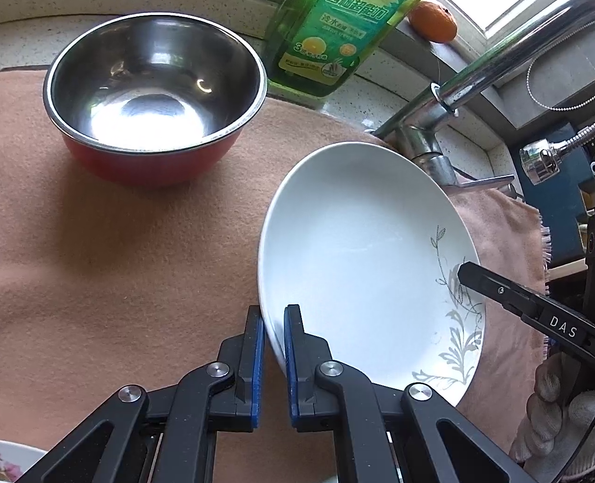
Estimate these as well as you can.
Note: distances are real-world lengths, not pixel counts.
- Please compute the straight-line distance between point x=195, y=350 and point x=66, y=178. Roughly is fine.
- 0.12 meters
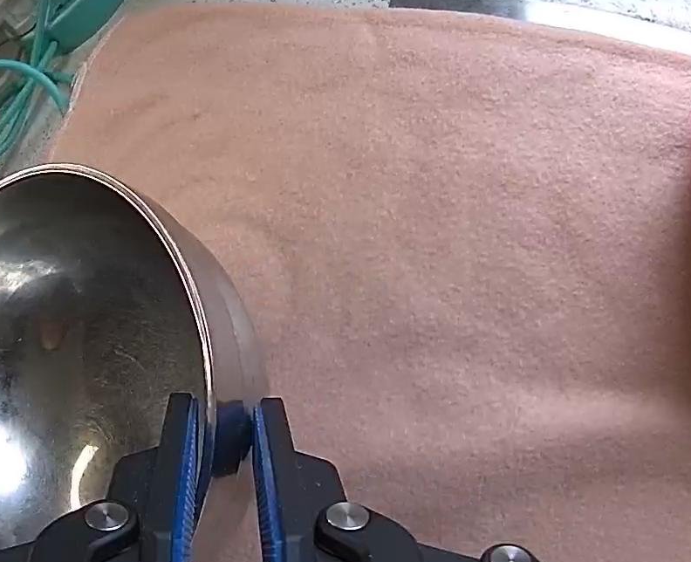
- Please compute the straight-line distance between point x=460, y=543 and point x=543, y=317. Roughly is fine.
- 0.08 meters
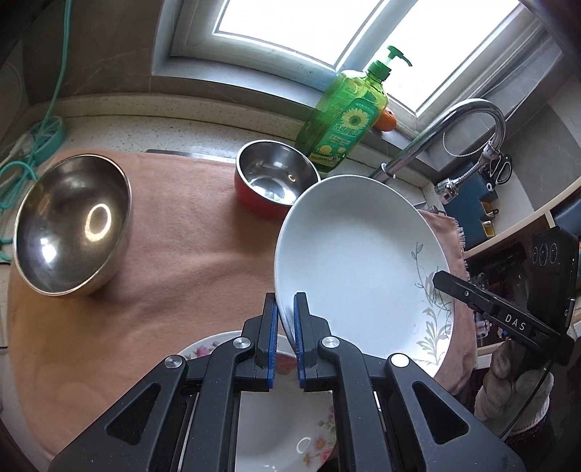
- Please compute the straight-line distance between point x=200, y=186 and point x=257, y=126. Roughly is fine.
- 0.20 meters
